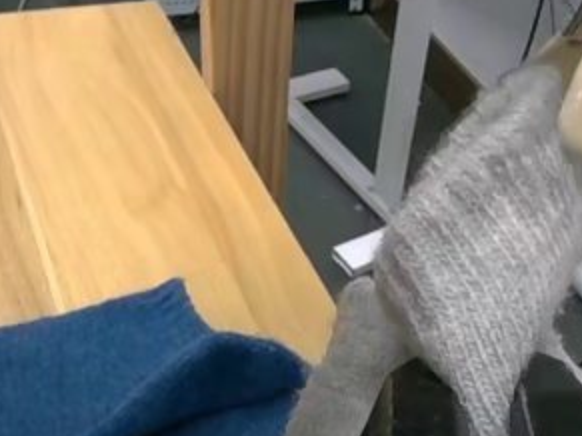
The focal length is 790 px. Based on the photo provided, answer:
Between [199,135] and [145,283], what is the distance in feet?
0.35

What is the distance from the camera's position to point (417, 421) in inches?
2.79

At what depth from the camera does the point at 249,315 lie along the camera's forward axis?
31.5 cm

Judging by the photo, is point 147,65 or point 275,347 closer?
point 275,347

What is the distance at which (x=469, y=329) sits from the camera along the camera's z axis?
0.08 metres

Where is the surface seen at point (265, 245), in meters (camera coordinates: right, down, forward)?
(-0.011, 0.012, 0.350)

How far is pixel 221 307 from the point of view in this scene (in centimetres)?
31.8

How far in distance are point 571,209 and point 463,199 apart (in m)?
0.01

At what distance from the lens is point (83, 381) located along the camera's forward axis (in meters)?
0.28

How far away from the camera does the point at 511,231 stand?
8.3 centimetres

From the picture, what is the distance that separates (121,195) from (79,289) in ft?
0.20

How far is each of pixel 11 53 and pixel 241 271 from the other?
21.2 cm

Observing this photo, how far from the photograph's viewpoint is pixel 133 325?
11.67 inches

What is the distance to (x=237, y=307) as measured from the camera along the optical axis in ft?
1.04

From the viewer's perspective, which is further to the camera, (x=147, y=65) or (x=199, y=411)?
(x=147, y=65)

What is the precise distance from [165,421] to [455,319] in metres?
0.20

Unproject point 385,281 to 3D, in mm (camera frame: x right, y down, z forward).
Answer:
(11, 7, 87)

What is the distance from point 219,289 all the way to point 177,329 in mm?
36

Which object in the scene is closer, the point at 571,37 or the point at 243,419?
the point at 571,37

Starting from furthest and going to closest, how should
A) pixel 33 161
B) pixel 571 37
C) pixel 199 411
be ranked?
pixel 33 161, pixel 199 411, pixel 571 37

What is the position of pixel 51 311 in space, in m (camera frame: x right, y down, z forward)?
(-0.092, 0.037, 0.315)

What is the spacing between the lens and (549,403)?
7.1cm

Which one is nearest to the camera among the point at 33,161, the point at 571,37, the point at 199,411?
the point at 571,37
